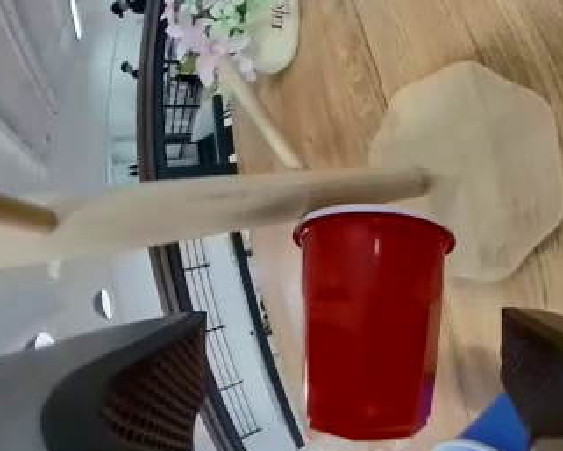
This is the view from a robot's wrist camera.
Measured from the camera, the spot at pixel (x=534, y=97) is 92 millimetres away.
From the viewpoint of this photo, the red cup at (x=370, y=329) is 81 millimetres away.
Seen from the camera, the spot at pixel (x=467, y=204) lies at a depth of 145 millimetres.
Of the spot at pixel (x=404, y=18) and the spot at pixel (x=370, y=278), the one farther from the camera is the spot at pixel (x=404, y=18).
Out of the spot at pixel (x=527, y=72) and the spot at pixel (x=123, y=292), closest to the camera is the spot at pixel (x=527, y=72).
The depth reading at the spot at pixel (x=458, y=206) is 152 millimetres.
